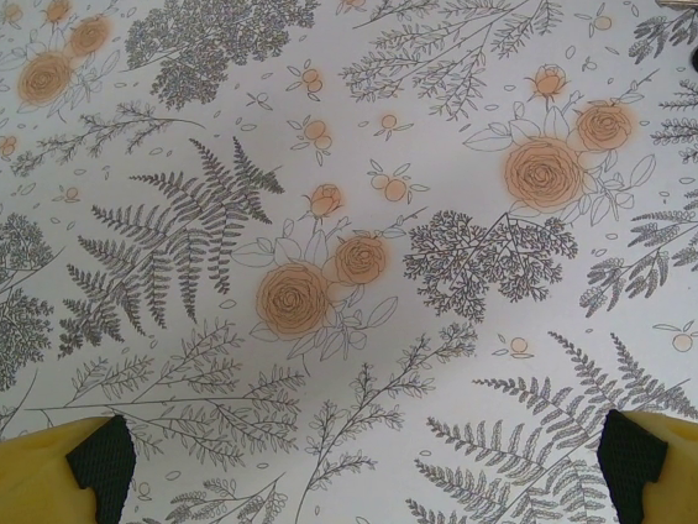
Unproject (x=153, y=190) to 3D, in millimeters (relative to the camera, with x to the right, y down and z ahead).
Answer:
(-117, -43, 289)

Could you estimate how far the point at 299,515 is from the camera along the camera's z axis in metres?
0.229

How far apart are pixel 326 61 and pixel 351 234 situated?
4.42 inches

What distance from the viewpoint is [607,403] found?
218 millimetres

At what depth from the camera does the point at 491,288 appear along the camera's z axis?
24.0 centimetres

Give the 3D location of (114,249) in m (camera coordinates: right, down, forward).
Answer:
(-0.138, -0.008, 0.283)

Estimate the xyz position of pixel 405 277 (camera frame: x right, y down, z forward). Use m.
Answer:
(0.029, 0.008, 0.249)

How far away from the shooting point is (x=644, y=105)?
0.250m

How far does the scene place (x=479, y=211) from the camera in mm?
251

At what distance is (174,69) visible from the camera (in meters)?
0.310

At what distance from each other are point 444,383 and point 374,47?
0.198 meters

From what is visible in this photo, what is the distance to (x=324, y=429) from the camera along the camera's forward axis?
237 mm

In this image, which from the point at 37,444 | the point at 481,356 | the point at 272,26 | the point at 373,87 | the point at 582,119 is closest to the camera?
the point at 37,444

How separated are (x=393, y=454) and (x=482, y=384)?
0.054 m

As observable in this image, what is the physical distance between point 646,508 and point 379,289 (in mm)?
176

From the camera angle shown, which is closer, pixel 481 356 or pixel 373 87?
pixel 481 356

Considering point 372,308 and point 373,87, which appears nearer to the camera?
point 372,308

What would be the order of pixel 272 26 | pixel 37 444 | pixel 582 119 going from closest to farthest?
pixel 37 444 → pixel 582 119 → pixel 272 26

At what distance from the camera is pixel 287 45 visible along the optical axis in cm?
29.9

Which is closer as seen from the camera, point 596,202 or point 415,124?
point 596,202

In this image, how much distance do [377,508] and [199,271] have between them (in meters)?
0.154

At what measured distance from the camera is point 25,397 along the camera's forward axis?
26.9 centimetres
